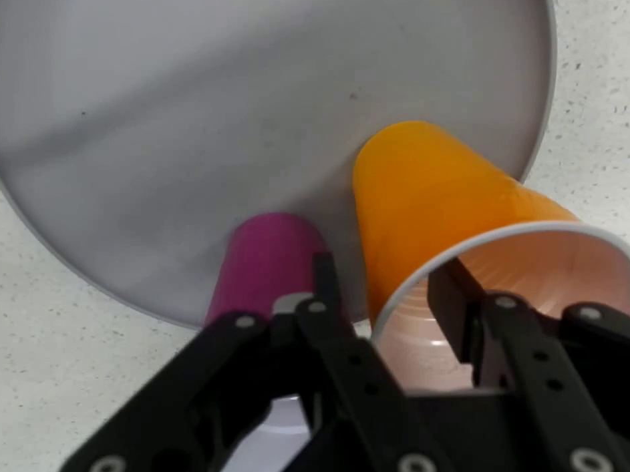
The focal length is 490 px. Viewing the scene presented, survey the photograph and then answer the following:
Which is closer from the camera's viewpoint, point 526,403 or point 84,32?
point 526,403

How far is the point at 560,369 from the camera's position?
3.66 inches

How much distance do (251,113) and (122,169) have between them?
0.07 metres

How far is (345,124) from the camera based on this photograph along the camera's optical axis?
0.24 meters

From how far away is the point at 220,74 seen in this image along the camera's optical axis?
0.22 m

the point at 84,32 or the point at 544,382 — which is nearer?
the point at 544,382

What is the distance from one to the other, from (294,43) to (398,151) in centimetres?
6.9

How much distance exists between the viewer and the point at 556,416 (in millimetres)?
80

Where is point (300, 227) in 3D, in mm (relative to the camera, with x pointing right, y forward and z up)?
(-8, 257, 5)

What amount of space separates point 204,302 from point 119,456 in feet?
0.73

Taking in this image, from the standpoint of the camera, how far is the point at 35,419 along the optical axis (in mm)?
359

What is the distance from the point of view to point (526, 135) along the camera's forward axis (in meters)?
0.25

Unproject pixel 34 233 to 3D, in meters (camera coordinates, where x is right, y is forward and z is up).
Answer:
(-0.144, 0.245, 0.001)

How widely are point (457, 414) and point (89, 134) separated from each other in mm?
214

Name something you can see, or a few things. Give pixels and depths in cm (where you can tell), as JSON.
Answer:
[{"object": "magenta plastic cup", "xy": [270, 262], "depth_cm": 21.8}, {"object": "orange plastic cup", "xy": [431, 202]}]

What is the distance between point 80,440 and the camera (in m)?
0.38

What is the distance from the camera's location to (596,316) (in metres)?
0.12

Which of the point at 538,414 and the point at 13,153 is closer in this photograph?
the point at 538,414
